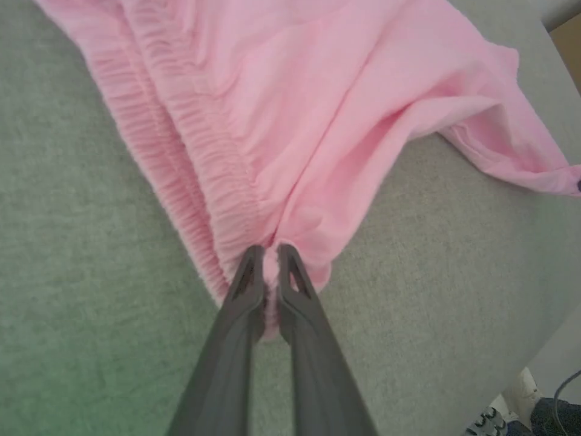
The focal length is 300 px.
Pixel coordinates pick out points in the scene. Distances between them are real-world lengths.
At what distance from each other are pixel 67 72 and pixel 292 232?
0.098 meters

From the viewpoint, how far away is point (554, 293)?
248 millimetres

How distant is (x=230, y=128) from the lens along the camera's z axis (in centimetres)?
11.4

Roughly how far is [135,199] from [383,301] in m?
0.118

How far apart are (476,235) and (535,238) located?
0.294 feet

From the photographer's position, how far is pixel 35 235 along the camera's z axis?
0.279ft

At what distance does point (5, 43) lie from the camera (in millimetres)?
90

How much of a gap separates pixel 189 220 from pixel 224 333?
0.162ft

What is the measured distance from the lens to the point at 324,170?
129 millimetres

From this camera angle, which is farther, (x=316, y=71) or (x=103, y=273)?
(x=316, y=71)

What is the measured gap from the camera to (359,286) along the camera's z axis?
14.1cm

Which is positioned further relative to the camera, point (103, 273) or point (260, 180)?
point (260, 180)

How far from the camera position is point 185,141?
10.4cm

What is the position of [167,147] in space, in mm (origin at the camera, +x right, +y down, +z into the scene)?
(-43, -25, 103)

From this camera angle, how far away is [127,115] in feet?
0.321

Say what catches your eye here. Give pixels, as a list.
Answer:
- shoe (479, 421)

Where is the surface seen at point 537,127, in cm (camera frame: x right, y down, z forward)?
(18.2, -6.7, 21.9)

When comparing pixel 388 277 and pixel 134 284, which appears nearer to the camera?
pixel 134 284
